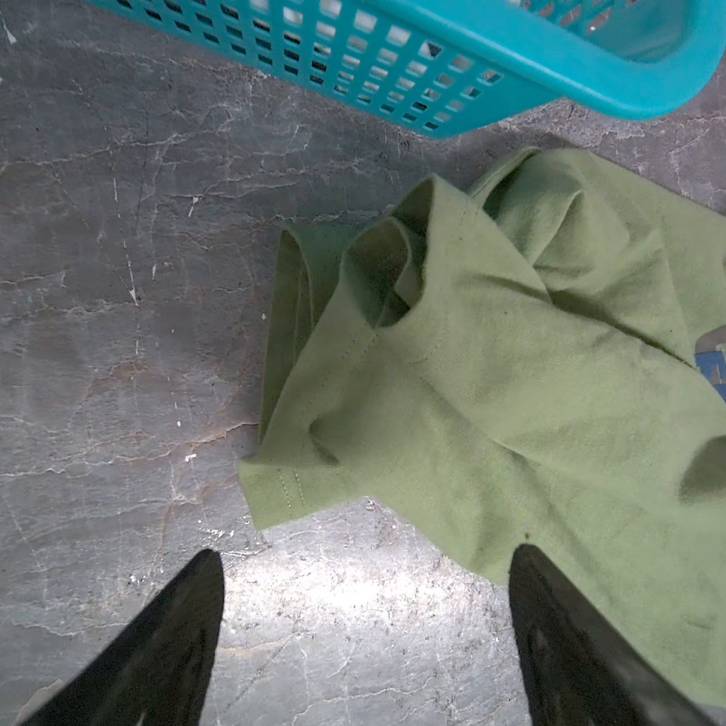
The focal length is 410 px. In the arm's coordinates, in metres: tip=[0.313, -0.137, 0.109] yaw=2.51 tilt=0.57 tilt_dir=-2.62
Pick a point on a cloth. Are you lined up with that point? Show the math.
Cloth: pixel (536, 371)
Where the gripper would land: (315, 485)
Offset right in the picture: about 0.078 m
Offset up in the picture: about 0.046 m
Picture right, in the arm's axes = (cos(yaw), sin(yaw)) = (cos(2.51), sin(2.51)) = (-0.807, 0.590)
Picture up, in the arm's axes = (-sin(yaw), cos(yaw)) = (-0.590, -0.807)
Move = offset right * picture right + offset up * picture up = 0.078 * (-0.807, 0.590) + 0.046 * (-0.590, -0.807) = (-0.090, 0.009) m
New position = tip + move = (0.313, -0.137) + (-0.090, 0.009) = (0.223, -0.128) m
Length of the move = sqrt((-0.090)^2 + 0.009^2) = 0.090 m
Lined up (within 0.02 m)? 0.090 >= 0.02, so no
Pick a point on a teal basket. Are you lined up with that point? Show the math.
Teal basket: pixel (443, 66)
Where the gripper would land: (315, 485)
Offset right in the picture: about 0.034 m
Offset up in the picture: about 0.140 m
Picture right, in the arm's axes = (cos(yaw), sin(yaw)) = (cos(2.51), sin(2.51)) = (-0.807, 0.590)
Picture up, in the arm's axes = (-sin(yaw), cos(yaw)) = (-0.590, -0.807)
Move = offset right * picture right + offset up * picture up = 0.034 * (-0.807, 0.590) + 0.140 * (-0.590, -0.807) = (-0.110, -0.093) m
New position = tip + move = (0.313, -0.137) + (-0.110, -0.093) = (0.203, -0.230) m
Length of the move = sqrt((-0.110)^2 + (-0.093)^2) = 0.144 m
Lined up (within 0.02 m)? 0.144 >= 0.02, so no
